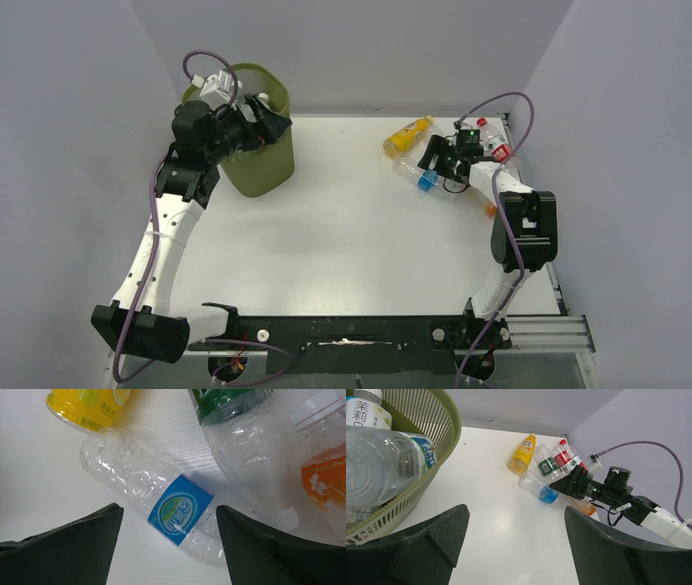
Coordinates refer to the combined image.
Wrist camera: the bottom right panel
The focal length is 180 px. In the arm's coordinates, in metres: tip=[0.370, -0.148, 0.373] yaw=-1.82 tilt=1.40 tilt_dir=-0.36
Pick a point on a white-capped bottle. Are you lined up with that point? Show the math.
White-capped bottle: at (364, 407)
Going straight down, the gripper lands at: (437, 554)
Error right in the image ≈ -0.163 m
Error up in the image ≈ 0.144 m
Image right, in the arm's axes = (cos(yaw), sin(yaw)) = (cos(-1.82), sin(-1.82)) = (-0.247, -0.969)
Image up, in the arm's axes = (-sin(yaw), cos(yaw)) = (0.969, -0.247)
Move = error right * image right + error up * image up = -0.163 * (-0.247, -0.969) + 0.144 * (0.969, -0.247) = (0.180, 0.122) m
New position = tip + move = (0.370, -0.148) + (0.180, 0.122) = (0.550, -0.026) m
Distance to move = sqrt(0.180^2 + 0.122^2) = 0.217 m
Lined up (within 0.02 m)? 0.217 >= 0.02, so no
